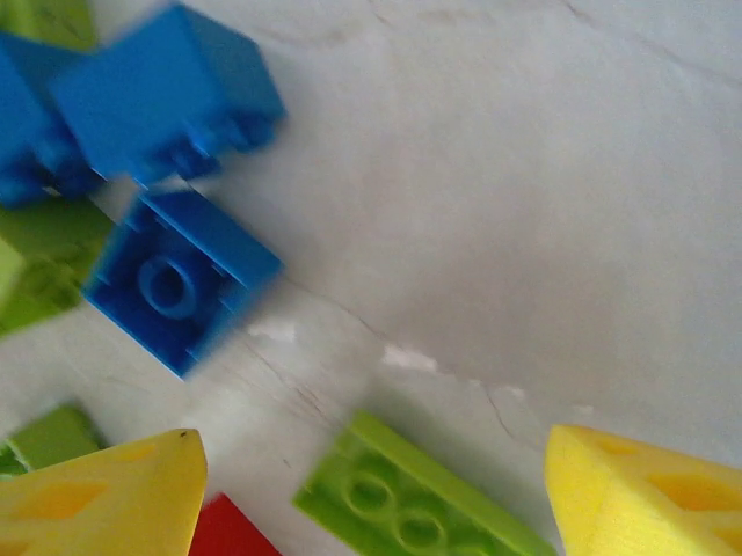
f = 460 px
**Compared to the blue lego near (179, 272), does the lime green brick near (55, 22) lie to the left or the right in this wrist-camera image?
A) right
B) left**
B)

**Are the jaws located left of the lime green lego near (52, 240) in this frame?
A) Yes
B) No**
B)

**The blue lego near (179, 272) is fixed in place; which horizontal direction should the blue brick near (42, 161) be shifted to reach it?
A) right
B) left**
A)

